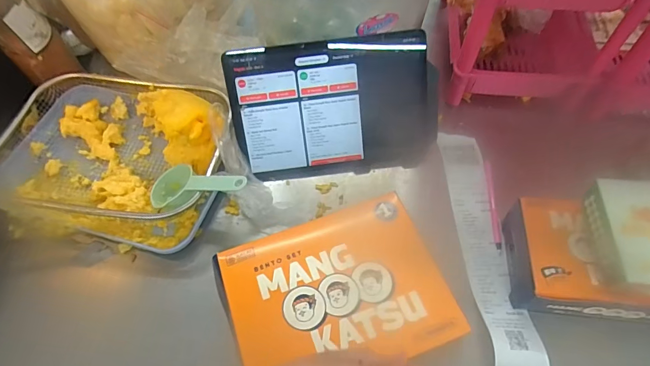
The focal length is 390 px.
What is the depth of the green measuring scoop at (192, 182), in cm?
45.9
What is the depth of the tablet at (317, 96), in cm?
49.7
